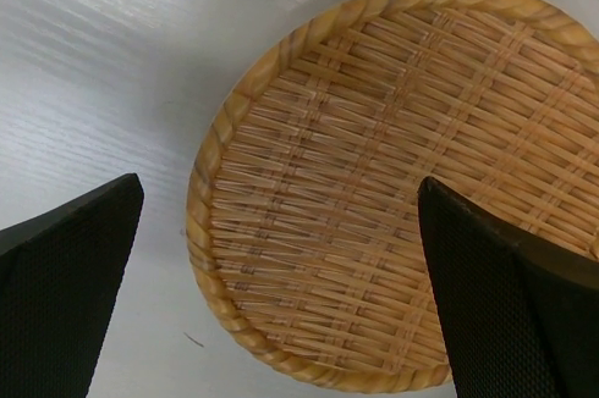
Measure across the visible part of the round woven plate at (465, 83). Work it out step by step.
Physical size ≈ 17.2 cm
Opposite edges: (219, 318), (592, 38)
Size in pixels = √((592 - 219)² + (318 - 38)²) = 466 px
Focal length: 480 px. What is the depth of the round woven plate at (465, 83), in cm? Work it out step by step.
Distance = focal length · physical size / size in pixels = 480 · 17.2 / 466 = 17.7 cm
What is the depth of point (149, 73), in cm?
17.2
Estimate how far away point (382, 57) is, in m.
0.166
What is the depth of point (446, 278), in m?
0.117
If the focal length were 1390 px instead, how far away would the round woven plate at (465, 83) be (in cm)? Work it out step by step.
Distance = focal length · physical size / size in pixels = 1390 · 17.2 / 466 = 51.3 cm
